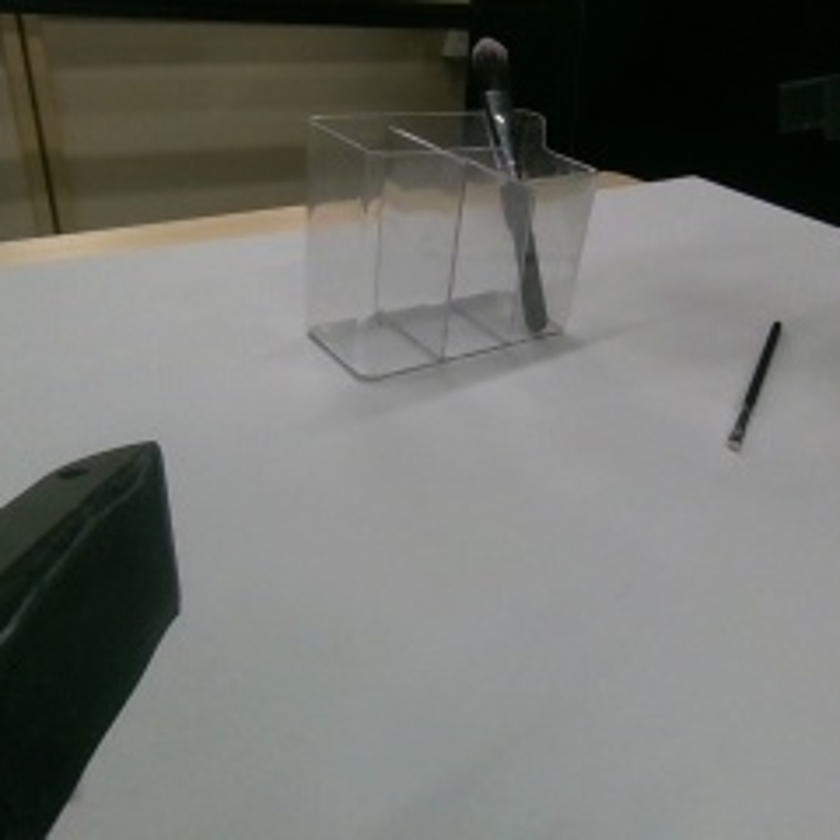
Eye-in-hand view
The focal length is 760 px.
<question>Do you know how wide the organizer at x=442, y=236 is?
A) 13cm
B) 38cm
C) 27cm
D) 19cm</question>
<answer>A</answer>
